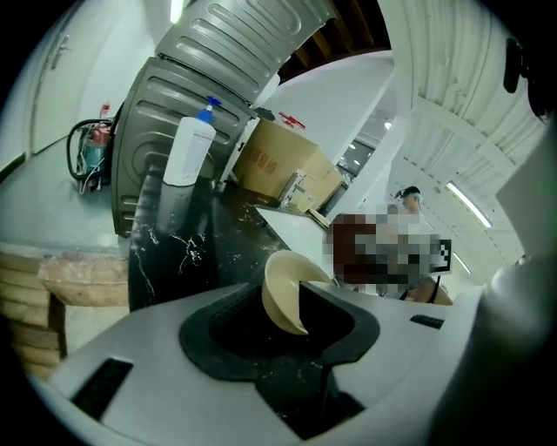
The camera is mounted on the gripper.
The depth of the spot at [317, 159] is 62.0cm.
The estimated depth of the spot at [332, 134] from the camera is 106.7cm.
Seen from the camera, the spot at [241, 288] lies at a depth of 8.3cm.
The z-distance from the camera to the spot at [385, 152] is 142.9cm.
